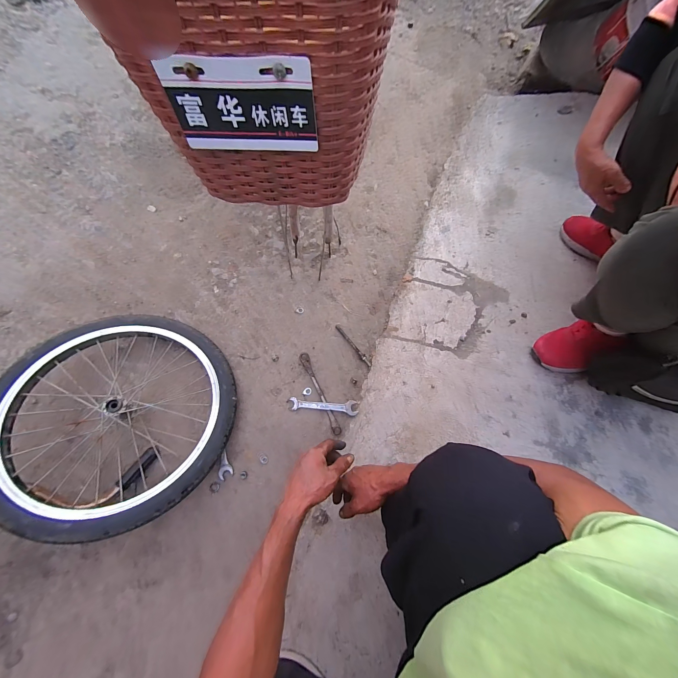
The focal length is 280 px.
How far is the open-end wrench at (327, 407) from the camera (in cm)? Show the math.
Edge pixels: (289, 404), (357, 408)
Physical size across the line of sight ≈ 17.2 cm
Size in pixels = √((357 - 289)² + (408 - 404)²) = 68 px
Distance from the camera = focal length × physical size / size in pixels = 280 × 17.2 / 68 = 70.8 cm
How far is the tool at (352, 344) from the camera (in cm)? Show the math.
Edge pixels: (335, 326), (371, 366)
Physical size across the line of sight ≈ 14.8 cm
Size in pixels = √((371 - 335)² + (366 - 326)²) = 54 px
Distance from the camera = focal length × physical size / size in pixels = 280 × 14.8 / 54 = 76.7 cm
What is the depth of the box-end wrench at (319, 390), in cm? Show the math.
Edge pixels: (301, 353), (338, 436)
Physical size across the line of sight ≈ 23.3 cm
Size in pixels = √((338 - 301)² + (436 - 353)²) = 91 px
Distance from the camera = focal length × physical size / size in pixels = 280 × 23.3 / 91 = 71.7 cm
